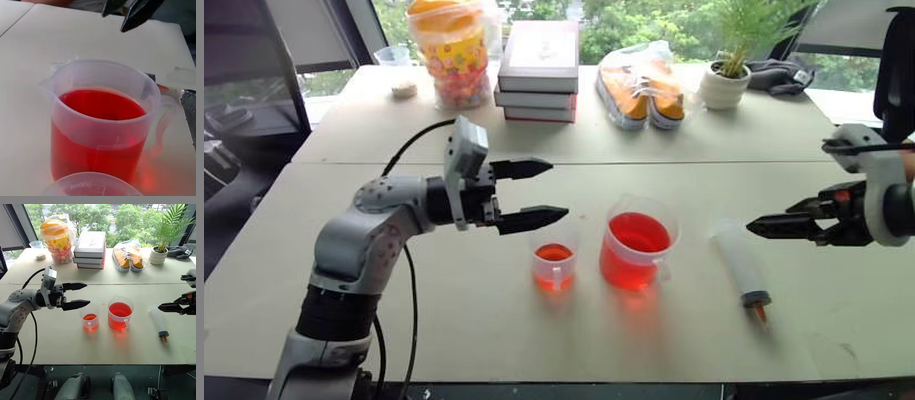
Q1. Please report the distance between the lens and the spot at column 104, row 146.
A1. 0.20 metres

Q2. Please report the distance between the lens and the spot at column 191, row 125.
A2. 0.10 metres

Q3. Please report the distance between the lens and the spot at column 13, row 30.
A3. 0.53 metres

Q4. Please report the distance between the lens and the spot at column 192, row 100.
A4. 0.10 metres

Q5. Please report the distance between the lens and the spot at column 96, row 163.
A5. 0.21 metres

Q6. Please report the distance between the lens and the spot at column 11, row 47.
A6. 0.47 metres

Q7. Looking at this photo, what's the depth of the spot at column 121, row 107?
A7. 0.25 metres

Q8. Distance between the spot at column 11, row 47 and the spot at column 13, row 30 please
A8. 0.09 metres

